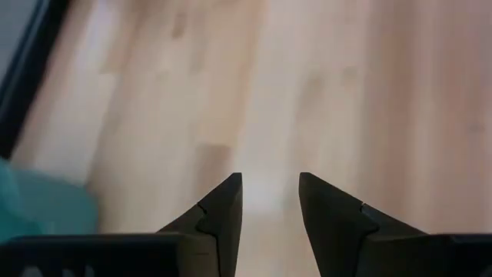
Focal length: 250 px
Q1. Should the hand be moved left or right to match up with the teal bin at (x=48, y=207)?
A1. left

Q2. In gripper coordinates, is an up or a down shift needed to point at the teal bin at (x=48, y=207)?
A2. down

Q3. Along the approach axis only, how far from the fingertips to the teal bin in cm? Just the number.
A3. 3.3

